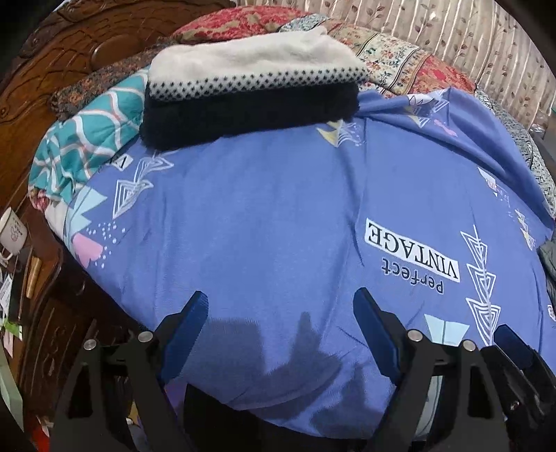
how far is it the blue sheet at x=271, y=216 to the point at x=349, y=338
Roughly is fine. Say it as you would aloud.
Sixteen centimetres
